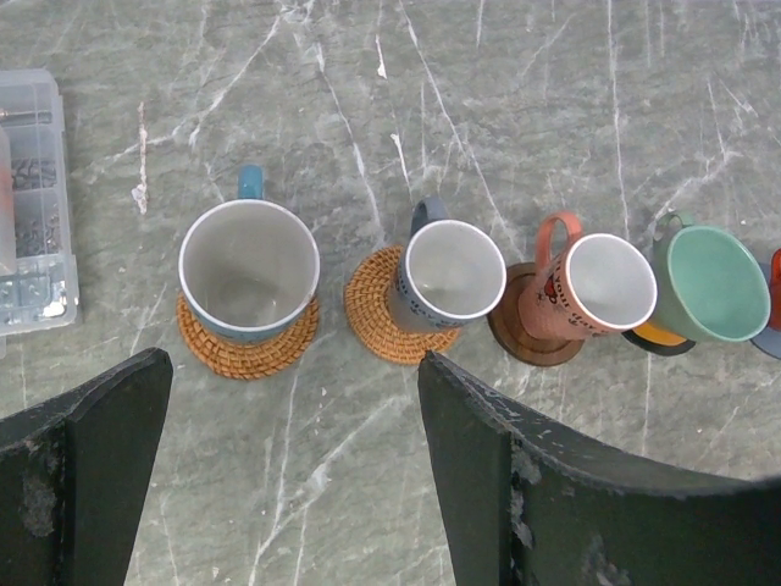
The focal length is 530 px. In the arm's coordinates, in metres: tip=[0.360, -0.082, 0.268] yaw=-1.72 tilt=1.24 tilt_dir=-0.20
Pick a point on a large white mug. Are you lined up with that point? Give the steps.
Large white mug: at (248, 255)
Going straight down, the gripper lands at: (250, 437)
Error right in the picture ~ -0.010 m
Error up in the picture ~ 0.121 m
Picture right, in the arm's axes = (cos(yaw), sin(yaw)) = (cos(-1.72), sin(-1.72)) = (-0.149, -0.989)
Picture up, in the arm's axes = (-sin(yaw), cos(yaw)) = (0.989, -0.149)
Move = error right * picture right + error up * picture up = -0.010 * (-0.149, -0.989) + 0.121 * (0.989, -0.149) = (0.121, -0.008) m
New position = tip + move = (0.360, -0.082) + (0.121, -0.008) = (0.481, -0.090) m
Length of the move = sqrt(0.121**2 + (-0.008)**2) = 0.121 m
Lined up (within 0.02 m)? 0.121 >= 0.02, so no
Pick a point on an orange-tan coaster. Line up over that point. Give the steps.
Orange-tan coaster: at (237, 360)
Going straight down, the gripper lands at: (250, 437)
Error right in the picture ~ -0.013 m
Error up in the picture ~ 0.055 m
Picture right, in the arm's axes = (cos(yaw), sin(yaw)) = (cos(-1.72), sin(-1.72)) = (-0.149, -0.989)
Picture up, in the arm's axes = (-sin(yaw), cos(yaw)) = (0.989, -0.149)
Move = error right * picture right + error up * picture up = -0.013 * (-0.149, -0.989) + 0.055 * (0.989, -0.149) = (0.056, 0.005) m
New position = tip + move = (0.360, -0.082) + (0.056, 0.005) = (0.416, -0.077) m
Length of the move = sqrt(0.056**2 + 0.005**2) = 0.056 m
Lined up before moving (within 0.02 m)? 0.056 >= 0.02, so no
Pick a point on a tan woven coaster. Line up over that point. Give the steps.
Tan woven coaster: at (399, 347)
Going straight down, the gripper lands at: (250, 437)
Error right in the picture ~ 0.112 m
Error up in the picture ~ 0.070 m
Picture right, in the arm's axes = (cos(yaw), sin(yaw)) = (cos(-1.72), sin(-1.72)) = (-0.149, -0.989)
Picture up, in the arm's axes = (-sin(yaw), cos(yaw)) = (0.989, -0.149)
Move = error right * picture right + error up * picture up = 0.112 * (-0.149, -0.989) + 0.070 * (0.989, -0.149) = (0.053, -0.121) m
New position = tip + move = (0.360, -0.082) + (0.053, -0.121) = (0.413, -0.203) m
Length of the move = sqrt(0.053**2 + (-0.121)**2) = 0.132 m
Lined up before moving (within 0.02 m)? 0.132 >= 0.02, so no
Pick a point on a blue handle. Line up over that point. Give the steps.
Blue handle: at (251, 176)
Going straight down, the gripper lands at: (250, 437)
Error right in the picture ~ -0.012 m
Error up in the picture ~ 0.156 m
Picture right, in the arm's axes = (cos(yaw), sin(yaw)) = (cos(-1.72), sin(-1.72)) = (-0.149, -0.989)
Picture up, in the arm's axes = (-sin(yaw), cos(yaw)) = (0.989, -0.149)
Move = error right * picture right + error up * picture up = -0.012 * (-0.149, -0.989) + 0.156 * (0.989, -0.149) = (0.156, -0.011) m
New position = tip + move = (0.360, -0.082) + (0.156, -0.011) = (0.516, -0.093) m
Length of the move = sqrt(0.156**2 + (-0.011)**2) = 0.156 m
Lined up before moving (within 0.02 m)? 0.156 >= 0.02, so no
